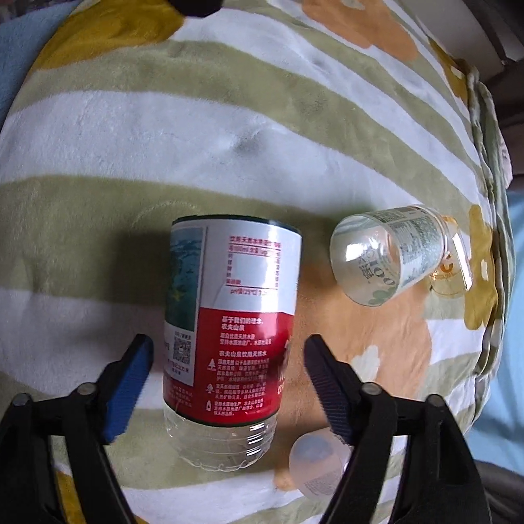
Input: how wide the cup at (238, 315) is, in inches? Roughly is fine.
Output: approx. 2 inches
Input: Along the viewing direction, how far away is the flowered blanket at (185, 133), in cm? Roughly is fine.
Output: approx. 14 centimetres
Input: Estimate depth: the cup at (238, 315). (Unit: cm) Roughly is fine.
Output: approx. 9 centimetres
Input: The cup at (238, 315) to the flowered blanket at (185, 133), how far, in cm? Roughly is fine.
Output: approx. 12 centimetres
